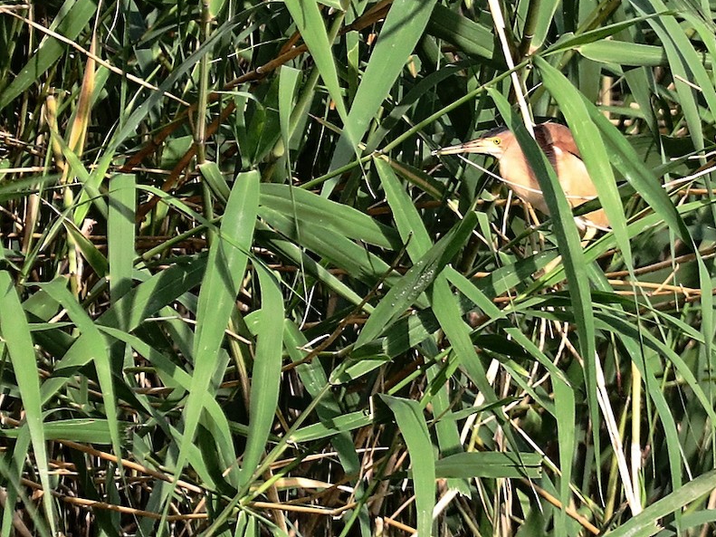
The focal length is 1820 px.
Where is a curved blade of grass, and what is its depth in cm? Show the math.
Pixel: (218, 299)
Edge pixels: (179, 473), (246, 173)
Apparent span = sqrt((246 - 179)^2 + (473 - 173)^2) = 307 px
Actual span: about 32.7 cm
Depth = focal length * actual span / apparent span = 1820 * 32.7 / 307 = 193.9 cm
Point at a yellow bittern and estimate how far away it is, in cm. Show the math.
Pixel: (523, 174)
Edge pixels: (441, 148), (606, 215)
Apparent span = sqrt((606 - 441)^2 + (215 - 148)^2) = 178 px
Actual span: about 23.4 cm
Depth = focal length * actual span / apparent span = 1820 * 23.4 / 178 = 239.3 cm
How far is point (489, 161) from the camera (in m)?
2.364
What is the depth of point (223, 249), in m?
1.963
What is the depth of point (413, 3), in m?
1.968
